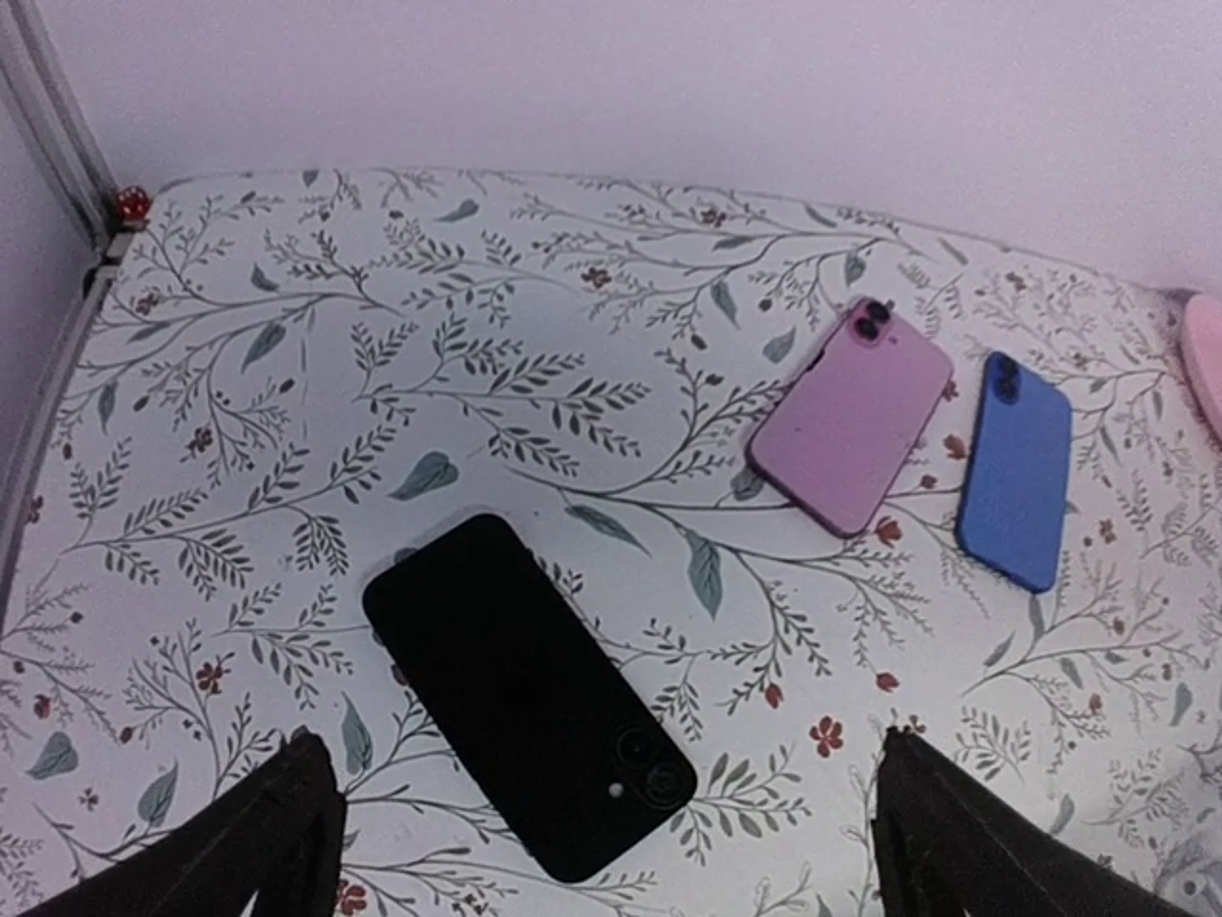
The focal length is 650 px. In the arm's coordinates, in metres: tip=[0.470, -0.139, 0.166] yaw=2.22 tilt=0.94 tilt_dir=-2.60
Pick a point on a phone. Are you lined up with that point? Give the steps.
Phone: at (575, 763)
Spot straight below the gripper: (549, 770)
Gap right in the picture ~ 0.011 m
Gap up in the picture ~ 0.003 m
Picture right, in the arm's axes = (cos(yaw), sin(yaw)) = (cos(2.22), sin(2.22)) = (-0.605, 0.797)
Picture up, in the arm's axes = (-sin(yaw), cos(yaw)) = (-0.797, -0.605)
Move = gap right * picture right + gap up * picture up = 0.011 * (-0.605, 0.797) + 0.003 * (-0.797, -0.605) = (-0.009, 0.007) m
Target = tip + move = (0.470, -0.139) + (-0.009, 0.007) = (0.461, -0.132) m
Distance to move = sqrt((-0.009)**2 + 0.007**2) = 0.011 m
Lined up (within 0.02 m)? 0.011 < 0.02, so yes
